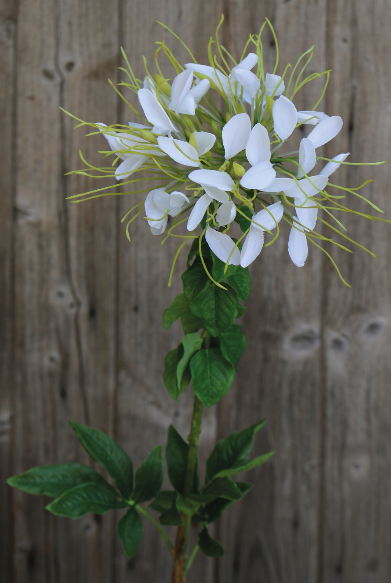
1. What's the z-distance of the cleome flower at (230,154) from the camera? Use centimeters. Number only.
40.4
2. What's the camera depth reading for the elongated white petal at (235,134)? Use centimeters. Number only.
39.7
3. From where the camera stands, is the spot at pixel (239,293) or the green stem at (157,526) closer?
spot at pixel (239,293)
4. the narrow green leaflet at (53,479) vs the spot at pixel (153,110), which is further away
narrow green leaflet at (53,479)
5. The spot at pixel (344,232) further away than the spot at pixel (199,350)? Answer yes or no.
Yes
